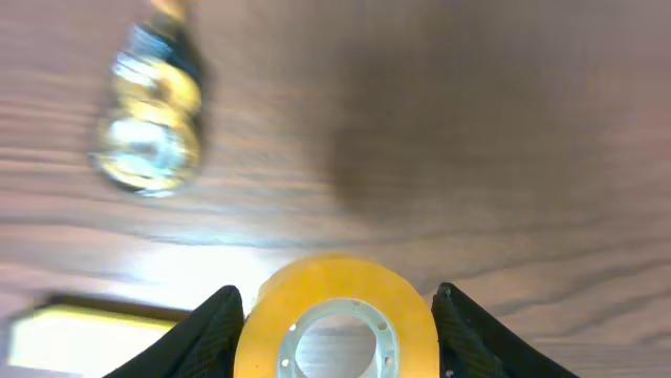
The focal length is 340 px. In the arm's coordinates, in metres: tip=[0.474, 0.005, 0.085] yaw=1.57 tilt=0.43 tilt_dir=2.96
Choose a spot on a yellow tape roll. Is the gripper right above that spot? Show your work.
Yellow tape roll: at (337, 278)
Going straight down, the gripper lands at: (319, 251)
Error right in the image ≈ 0.000 m
Error up in the image ≈ 0.013 m (measured parallel to the ground, though from here the point appears below the landing spot)
Image right, in the arm's axes = (cos(yaw), sin(yaw)) = (cos(1.57), sin(1.57)) = (0.001, 1.000)
Image up, in the arm's axes = (-sin(yaw), cos(yaw)) = (-1.000, 0.001)
Move = error right × image right + error up × image up = 0.000 × (0.001, 1.000) + 0.013 × (-1.000, 0.001) = (-0.013, 0.000) m
Target = tip + move = (0.474, 0.005) + (-0.013, 0.000) = (0.461, 0.005) m
Length of the move = √((-0.013)² + 0.000²) = 0.013 m
Lined up (within 0.02 m)? 0.013 < 0.02, so yes
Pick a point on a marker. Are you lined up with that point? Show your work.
Marker: at (84, 331)
Going straight down, the gripper lands at: (319, 251)
Error right in the image ≈ -0.114 m
Error up in the image ≈ -0.035 m
Image right, in the arm's axes = (cos(yaw), sin(yaw)) = (cos(1.57), sin(1.57)) = (0.001, 1.000)
Image up, in the arm's axes = (-sin(yaw), cos(yaw)) = (-1.000, 0.001)
Move = error right × image right + error up × image up = -0.114 × (0.001, 1.000) + (-0.035) × (-1.000, 0.001) = (0.035, -0.114) m
Target = tip + move = (0.474, 0.005) + (0.035, -0.114) = (0.509, -0.109) m
Length of the move = √(0.035² + (-0.114)²) = 0.119 m
Lined up (within 0.02 m)? 0.119 ≥ 0.02, so no
